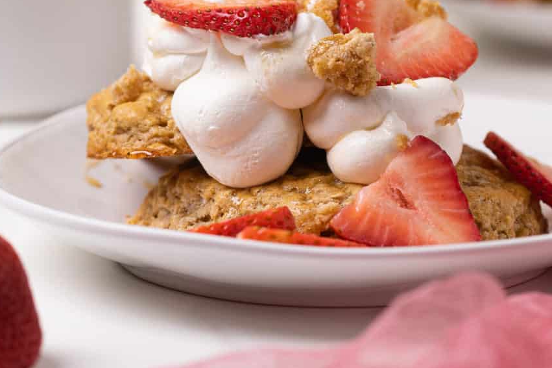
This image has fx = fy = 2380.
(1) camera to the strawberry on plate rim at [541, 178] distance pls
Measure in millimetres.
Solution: about 648 millimetres
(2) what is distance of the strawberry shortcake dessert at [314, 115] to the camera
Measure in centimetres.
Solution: about 63.0 centimetres
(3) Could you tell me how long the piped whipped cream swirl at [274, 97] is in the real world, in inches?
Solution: about 3.3 inches
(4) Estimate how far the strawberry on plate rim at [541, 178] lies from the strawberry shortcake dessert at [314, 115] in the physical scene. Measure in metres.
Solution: about 0.067 metres
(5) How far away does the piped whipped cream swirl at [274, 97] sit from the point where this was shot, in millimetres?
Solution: about 626 millimetres
